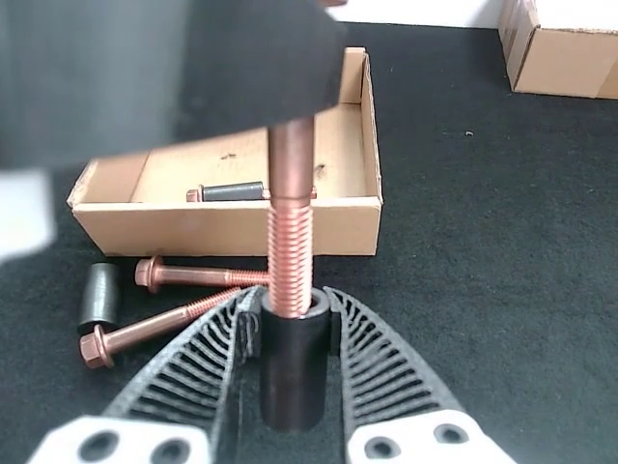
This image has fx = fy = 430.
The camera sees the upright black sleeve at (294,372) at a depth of 11.9 centimetres.
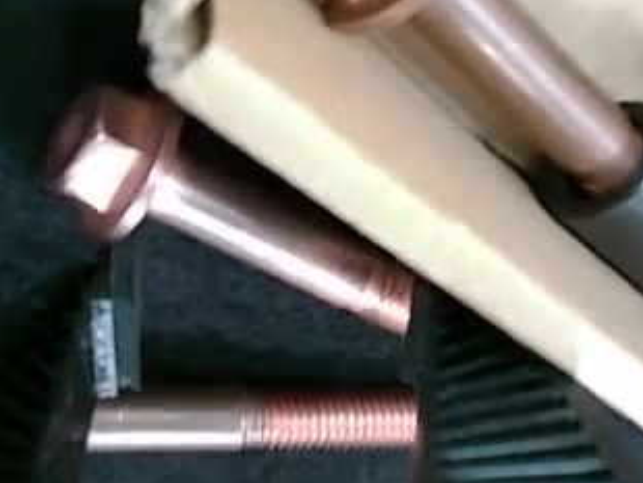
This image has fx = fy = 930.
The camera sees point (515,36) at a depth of 10.9 centimetres.
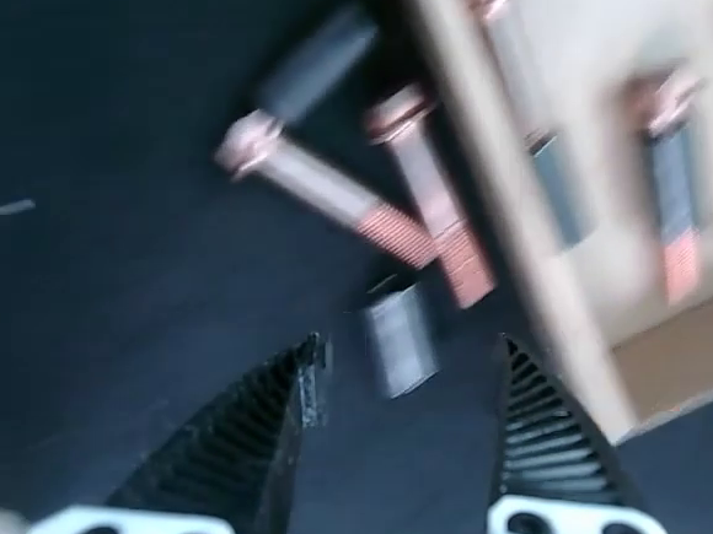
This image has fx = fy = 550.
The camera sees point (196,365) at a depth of 20.6 centimetres.
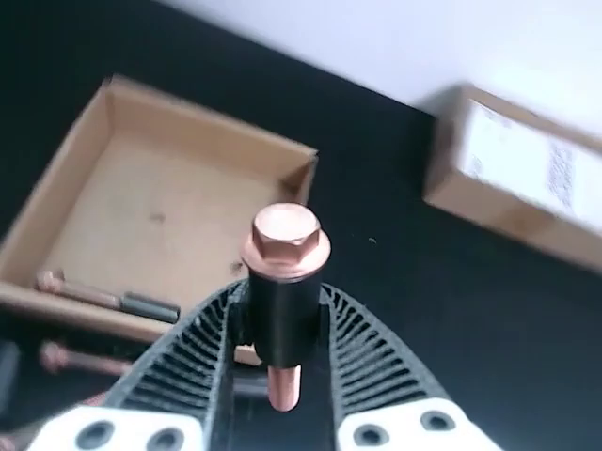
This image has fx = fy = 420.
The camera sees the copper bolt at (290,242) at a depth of 10.0 centimetres.
